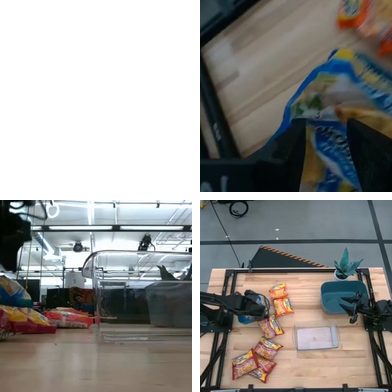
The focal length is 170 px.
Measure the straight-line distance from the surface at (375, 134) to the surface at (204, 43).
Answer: About 35.8 cm apart.
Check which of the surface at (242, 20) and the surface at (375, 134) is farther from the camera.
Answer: My answer is the surface at (242, 20).
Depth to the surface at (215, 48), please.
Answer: It's about 33.4 cm away.
